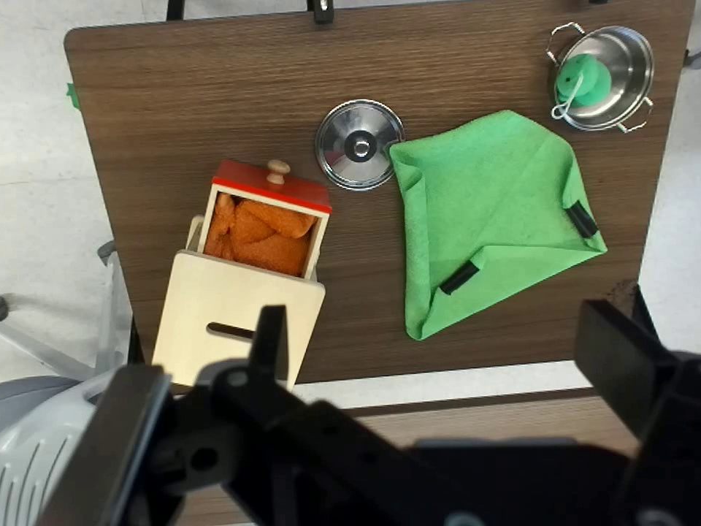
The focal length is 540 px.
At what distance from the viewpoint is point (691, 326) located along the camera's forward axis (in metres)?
1.529

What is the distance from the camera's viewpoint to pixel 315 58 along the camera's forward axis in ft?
1.769

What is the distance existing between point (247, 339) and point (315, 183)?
7.31 inches

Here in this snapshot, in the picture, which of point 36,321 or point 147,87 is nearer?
point 147,87

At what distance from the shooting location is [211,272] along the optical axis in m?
0.526

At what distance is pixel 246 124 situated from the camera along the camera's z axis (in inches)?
22.12

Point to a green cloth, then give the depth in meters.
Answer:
(496, 212), 0.620 meters

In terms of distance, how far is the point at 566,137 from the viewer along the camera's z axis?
59.2 cm

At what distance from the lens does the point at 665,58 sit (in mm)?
562

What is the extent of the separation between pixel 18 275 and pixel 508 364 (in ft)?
3.902

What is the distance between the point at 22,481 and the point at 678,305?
1566 mm

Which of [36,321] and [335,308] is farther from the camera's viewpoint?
[36,321]

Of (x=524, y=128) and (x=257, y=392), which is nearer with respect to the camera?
(x=257, y=392)

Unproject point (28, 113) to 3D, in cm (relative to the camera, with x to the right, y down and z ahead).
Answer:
(-69.8, -32.4, 115.5)

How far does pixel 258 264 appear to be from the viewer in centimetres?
56.3

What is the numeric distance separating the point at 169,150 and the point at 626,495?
1.846 feet

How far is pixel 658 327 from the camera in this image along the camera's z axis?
152.6 cm

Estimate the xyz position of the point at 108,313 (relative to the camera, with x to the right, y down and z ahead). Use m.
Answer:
(-0.553, 0.116, 1.217)
